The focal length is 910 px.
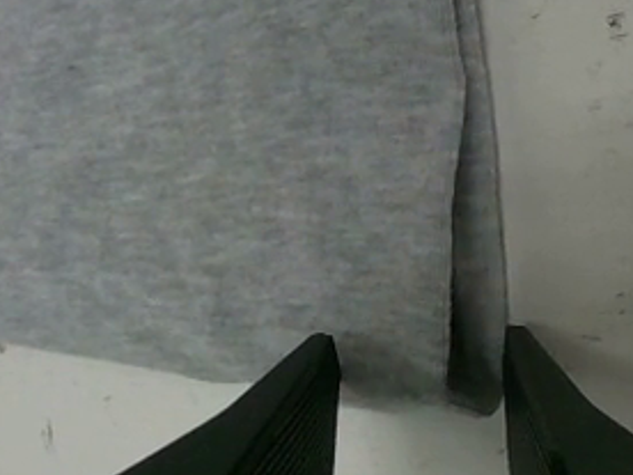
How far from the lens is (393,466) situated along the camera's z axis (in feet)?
0.566

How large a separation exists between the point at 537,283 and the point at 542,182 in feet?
0.055

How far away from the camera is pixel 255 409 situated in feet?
0.363

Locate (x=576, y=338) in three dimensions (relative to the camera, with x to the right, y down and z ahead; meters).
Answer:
(0.042, 0.016, 0.141)

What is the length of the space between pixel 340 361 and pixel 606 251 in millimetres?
60

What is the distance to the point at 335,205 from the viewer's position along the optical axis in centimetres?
16.7

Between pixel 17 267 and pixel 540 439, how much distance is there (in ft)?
0.561

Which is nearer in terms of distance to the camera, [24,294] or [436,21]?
[436,21]

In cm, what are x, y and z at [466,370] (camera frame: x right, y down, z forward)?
(2.6, 2.3, 15.6)

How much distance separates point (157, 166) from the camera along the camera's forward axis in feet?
0.641

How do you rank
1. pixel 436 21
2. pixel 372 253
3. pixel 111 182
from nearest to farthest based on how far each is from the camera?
pixel 436 21
pixel 372 253
pixel 111 182

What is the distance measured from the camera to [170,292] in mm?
202

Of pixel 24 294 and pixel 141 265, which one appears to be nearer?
pixel 141 265

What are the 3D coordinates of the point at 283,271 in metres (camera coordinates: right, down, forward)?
(-0.006, 0.007, 0.179)

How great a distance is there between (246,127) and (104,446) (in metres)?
0.099

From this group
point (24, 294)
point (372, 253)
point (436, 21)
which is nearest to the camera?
point (436, 21)

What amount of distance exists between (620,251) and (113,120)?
0.115 meters

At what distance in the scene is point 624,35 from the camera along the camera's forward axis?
0.125 metres

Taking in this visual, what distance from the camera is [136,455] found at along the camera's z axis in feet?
0.737

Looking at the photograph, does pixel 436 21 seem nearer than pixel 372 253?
Yes

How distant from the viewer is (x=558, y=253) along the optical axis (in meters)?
0.140

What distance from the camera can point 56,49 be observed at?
0.683 ft

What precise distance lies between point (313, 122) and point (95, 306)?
0.083m
